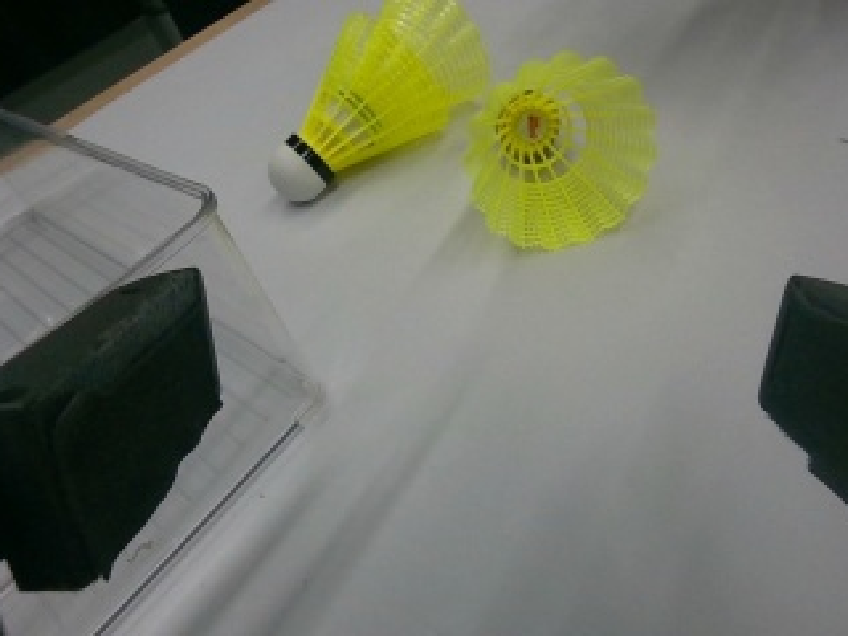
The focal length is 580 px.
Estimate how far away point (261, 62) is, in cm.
40.5
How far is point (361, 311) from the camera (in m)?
0.21
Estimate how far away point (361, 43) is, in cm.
25.0
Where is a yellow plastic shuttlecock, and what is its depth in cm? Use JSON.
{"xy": [406, 70], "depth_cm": 25.4}
